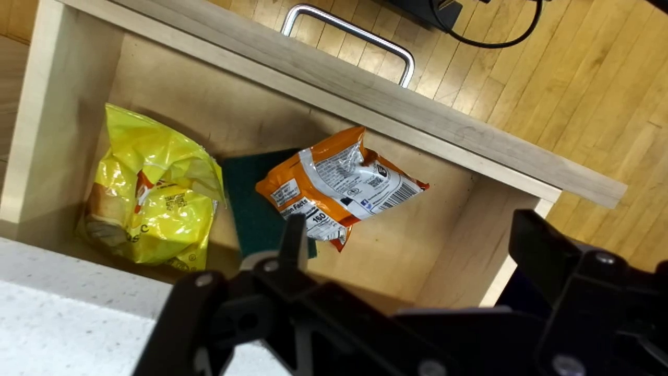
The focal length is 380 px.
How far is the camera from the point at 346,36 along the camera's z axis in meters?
0.987

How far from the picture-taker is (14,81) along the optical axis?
593 millimetres

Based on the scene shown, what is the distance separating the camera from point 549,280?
0.431 ft

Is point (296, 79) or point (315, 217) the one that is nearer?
point (296, 79)

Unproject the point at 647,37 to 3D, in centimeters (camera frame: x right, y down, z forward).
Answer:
(87.2, -41.0, 107.3)

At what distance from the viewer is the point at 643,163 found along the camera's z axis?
118.5 centimetres

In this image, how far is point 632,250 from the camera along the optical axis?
1276 mm

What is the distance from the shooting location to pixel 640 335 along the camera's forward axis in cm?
11.0

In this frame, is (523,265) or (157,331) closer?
(157,331)

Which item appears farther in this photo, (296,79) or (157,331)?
(296,79)

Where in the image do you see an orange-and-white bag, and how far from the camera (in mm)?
(342, 186), 293 mm

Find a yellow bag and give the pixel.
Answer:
[156, 204]

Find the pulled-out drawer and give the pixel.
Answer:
(407,235)

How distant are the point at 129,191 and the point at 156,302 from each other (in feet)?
0.394

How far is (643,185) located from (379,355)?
1.489 m

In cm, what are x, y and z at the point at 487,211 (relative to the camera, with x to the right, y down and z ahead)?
(13.6, 2.6, 34.6)

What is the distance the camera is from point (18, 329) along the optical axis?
0.210 meters

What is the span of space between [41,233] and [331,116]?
24.7cm

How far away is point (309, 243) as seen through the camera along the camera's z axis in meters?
0.356

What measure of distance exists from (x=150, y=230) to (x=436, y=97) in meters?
0.898
